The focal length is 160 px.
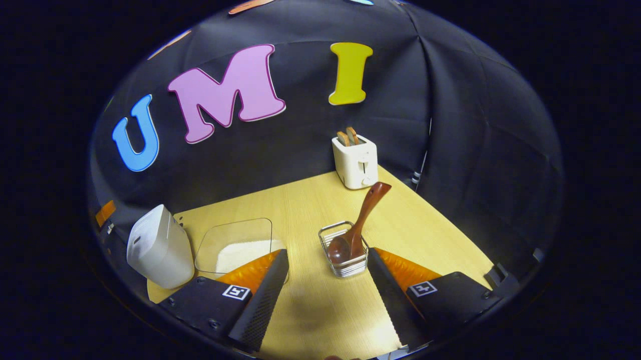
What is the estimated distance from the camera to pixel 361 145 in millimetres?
514

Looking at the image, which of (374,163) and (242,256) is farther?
(374,163)

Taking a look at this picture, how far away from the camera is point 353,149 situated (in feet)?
1.618

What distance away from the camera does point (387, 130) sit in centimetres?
62.4

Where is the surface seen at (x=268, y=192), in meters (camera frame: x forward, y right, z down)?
(0.647, -0.220, 0.037)

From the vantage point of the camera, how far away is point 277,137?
0.530 meters

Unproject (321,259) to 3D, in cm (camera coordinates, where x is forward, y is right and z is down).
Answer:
(34.3, 0.1, 20.1)

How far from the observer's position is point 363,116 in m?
0.594

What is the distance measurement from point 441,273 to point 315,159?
0.620 m

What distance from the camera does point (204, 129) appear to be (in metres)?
0.382

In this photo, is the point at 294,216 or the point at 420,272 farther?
the point at 294,216

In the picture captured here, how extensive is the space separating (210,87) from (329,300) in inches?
26.70

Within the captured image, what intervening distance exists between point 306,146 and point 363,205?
1.386 ft

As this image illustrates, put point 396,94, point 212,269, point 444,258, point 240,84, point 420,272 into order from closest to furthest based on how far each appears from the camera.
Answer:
point 420,272, point 444,258, point 212,269, point 240,84, point 396,94

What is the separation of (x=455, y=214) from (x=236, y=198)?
3.237ft

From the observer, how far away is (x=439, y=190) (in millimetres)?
586

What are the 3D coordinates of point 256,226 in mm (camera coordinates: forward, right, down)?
(402, -177, 128)

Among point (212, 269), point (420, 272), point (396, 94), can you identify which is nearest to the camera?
point (420, 272)

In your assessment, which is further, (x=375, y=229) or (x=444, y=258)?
(x=375, y=229)

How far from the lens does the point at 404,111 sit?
55.3cm

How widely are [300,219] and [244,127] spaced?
0.382 meters

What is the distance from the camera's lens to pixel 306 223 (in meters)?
0.464

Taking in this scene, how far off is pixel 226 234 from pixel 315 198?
32.8 cm
